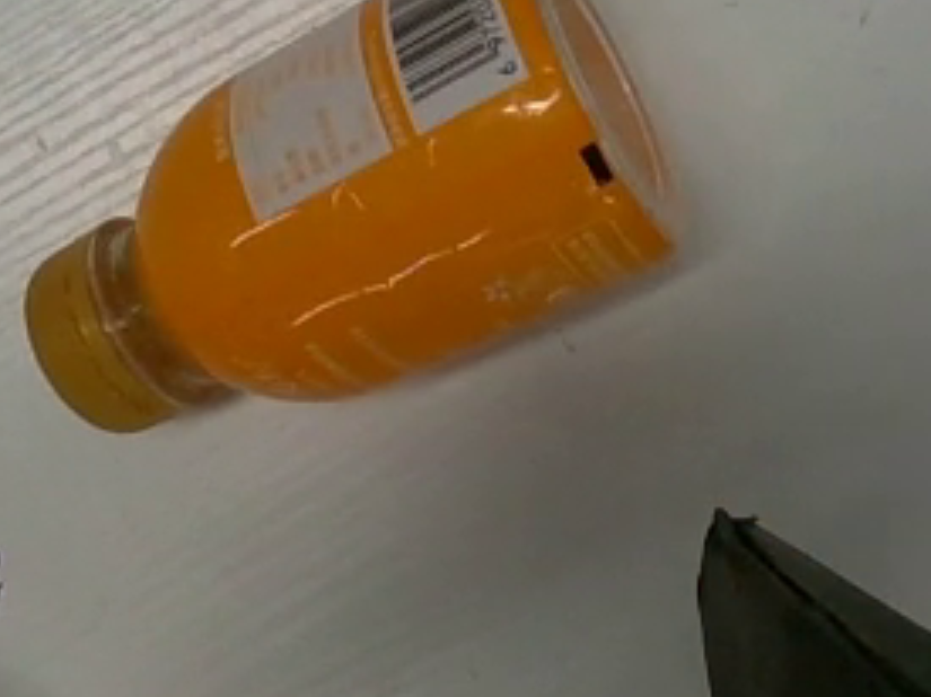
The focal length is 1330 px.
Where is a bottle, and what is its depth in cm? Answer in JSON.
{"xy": [363, 214], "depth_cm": 20.9}
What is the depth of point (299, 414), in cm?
28.6
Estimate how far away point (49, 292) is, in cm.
24.9
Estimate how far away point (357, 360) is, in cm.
22.8
